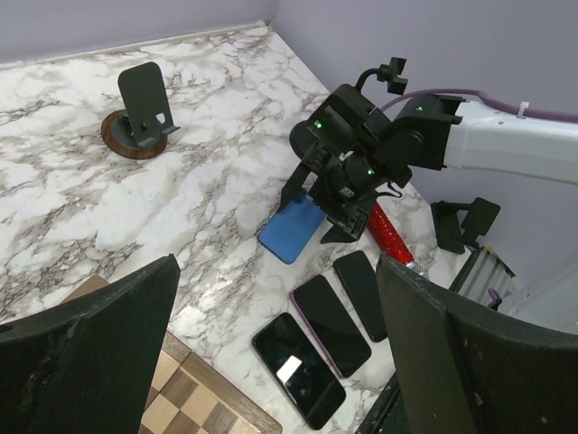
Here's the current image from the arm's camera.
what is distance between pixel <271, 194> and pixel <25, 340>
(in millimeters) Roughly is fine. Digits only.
544
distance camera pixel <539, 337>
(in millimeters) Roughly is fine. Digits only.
67
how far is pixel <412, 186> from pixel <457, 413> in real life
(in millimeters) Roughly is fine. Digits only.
759
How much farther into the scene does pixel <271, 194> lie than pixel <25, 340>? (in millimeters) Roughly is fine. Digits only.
540
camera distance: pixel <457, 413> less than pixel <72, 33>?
yep
